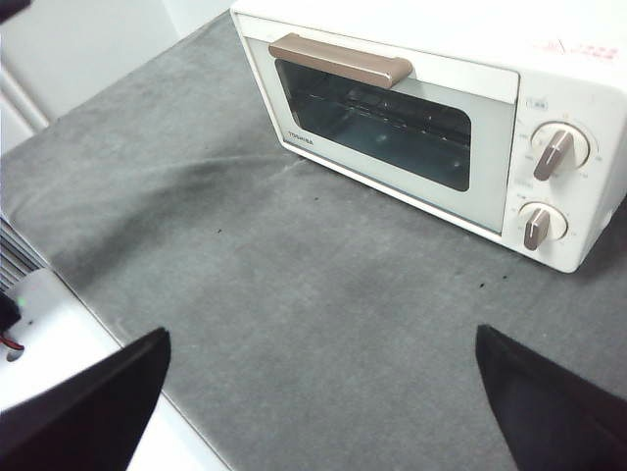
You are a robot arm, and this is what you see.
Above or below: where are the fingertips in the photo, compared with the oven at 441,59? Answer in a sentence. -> The fingertips appear below the oven at 441,59 in the photo.
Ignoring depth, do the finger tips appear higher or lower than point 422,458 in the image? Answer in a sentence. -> In the image, the finger tips appear higher than point 422,458.
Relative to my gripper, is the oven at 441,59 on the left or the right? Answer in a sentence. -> Relative to my fingers, the oven at 441,59 is on my right.
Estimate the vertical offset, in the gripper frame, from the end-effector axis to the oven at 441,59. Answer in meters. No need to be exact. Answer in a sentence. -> From the hand camera's perspective, the oven at 441,59 is offset from the gripper centerline by 0.07 m up.
